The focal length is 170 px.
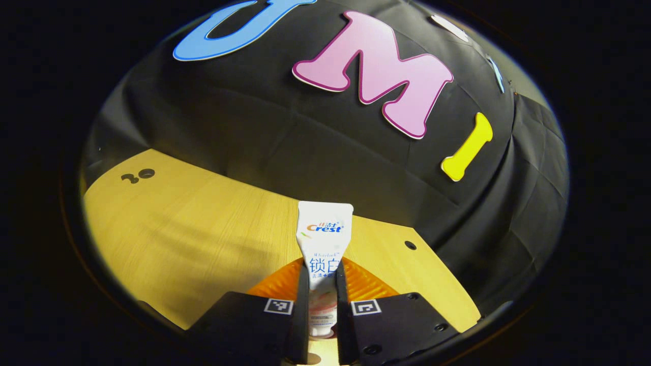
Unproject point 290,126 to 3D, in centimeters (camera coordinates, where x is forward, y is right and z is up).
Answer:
(31.6, -7.2, 14.5)

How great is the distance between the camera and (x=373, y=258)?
13.62 inches

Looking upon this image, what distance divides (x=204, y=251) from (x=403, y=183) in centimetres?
50.3

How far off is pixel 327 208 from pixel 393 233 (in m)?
0.47

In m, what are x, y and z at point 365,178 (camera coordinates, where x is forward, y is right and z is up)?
(0.414, 0.106, 0.026)

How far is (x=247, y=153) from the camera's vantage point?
34.9 centimetres

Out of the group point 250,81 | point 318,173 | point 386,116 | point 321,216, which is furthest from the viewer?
point 318,173

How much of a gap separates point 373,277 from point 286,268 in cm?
6.7

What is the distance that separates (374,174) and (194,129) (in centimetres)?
48.4

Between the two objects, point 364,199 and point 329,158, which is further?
point 364,199

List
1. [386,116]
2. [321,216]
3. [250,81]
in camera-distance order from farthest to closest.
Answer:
[386,116] → [250,81] → [321,216]

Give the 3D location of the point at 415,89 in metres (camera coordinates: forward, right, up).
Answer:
(0.263, 0.206, 0.252)

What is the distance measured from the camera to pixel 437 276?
340mm

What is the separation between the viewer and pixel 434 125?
32.3 cm

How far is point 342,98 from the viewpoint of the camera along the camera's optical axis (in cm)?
28.1

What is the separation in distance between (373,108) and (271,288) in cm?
36.7

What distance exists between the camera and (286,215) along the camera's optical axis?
1.233ft

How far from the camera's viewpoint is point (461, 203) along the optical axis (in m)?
0.53

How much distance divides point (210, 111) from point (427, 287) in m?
0.73

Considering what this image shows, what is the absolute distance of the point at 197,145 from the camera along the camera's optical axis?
12.32 inches

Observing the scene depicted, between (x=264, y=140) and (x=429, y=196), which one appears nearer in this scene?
(x=264, y=140)

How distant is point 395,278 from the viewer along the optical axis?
0.30 metres

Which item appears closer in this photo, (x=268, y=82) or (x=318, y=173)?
(x=268, y=82)
